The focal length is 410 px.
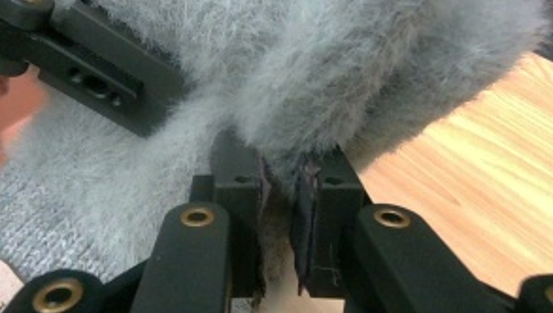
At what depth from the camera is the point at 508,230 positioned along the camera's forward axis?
308 millimetres

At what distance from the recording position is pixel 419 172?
1.087ft

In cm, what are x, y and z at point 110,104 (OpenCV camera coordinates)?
(-4.1, -1.3, 9.7)

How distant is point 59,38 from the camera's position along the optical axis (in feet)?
0.273

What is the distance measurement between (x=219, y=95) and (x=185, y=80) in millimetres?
11

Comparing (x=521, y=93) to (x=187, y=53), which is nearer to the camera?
(x=187, y=53)

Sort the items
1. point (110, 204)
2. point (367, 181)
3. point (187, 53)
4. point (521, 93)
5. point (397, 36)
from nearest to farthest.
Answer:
point (397, 36)
point (187, 53)
point (110, 204)
point (367, 181)
point (521, 93)

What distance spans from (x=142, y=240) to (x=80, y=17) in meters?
0.063

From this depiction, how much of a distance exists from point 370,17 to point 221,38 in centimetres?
3.6

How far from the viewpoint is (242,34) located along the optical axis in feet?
0.301

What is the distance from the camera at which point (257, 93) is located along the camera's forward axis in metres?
0.081

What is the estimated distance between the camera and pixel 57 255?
121 mm

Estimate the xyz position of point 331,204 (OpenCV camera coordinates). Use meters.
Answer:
(0.009, 0.008, 0.074)

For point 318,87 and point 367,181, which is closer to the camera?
point 318,87

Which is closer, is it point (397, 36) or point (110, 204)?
point (397, 36)

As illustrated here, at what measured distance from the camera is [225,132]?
0.094 metres

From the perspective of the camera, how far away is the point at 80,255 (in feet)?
0.397

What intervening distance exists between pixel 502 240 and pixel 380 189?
0.282 ft

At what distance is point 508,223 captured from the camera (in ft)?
1.020

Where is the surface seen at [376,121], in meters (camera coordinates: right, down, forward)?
(0.022, -0.008, 0.092)

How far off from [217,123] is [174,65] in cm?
1.8

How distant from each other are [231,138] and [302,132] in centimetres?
1.6

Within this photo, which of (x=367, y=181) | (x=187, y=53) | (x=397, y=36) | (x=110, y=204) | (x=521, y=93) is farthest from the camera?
(x=521, y=93)
